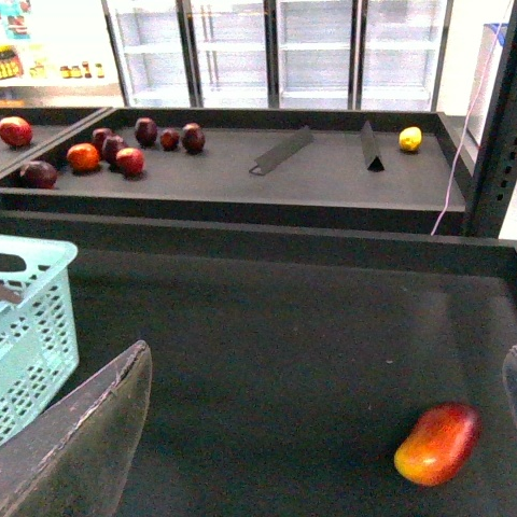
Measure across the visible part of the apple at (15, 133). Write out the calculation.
True size ~ 10.1 cm
Edges: (15, 116), (15, 147)
Apparent size = 147 - 116 = 31 px
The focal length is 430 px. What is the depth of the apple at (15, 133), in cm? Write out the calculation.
Depth = focal length * true size / apparent size = 430 * 10.1 / 31 = 140.1 cm
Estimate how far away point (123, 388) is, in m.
0.082
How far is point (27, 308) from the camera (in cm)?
46.8
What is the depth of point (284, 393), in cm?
57.7
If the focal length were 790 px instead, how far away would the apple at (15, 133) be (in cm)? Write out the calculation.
Depth = focal length * true size / apparent size = 790 * 10.1 / 31 = 257.4 cm
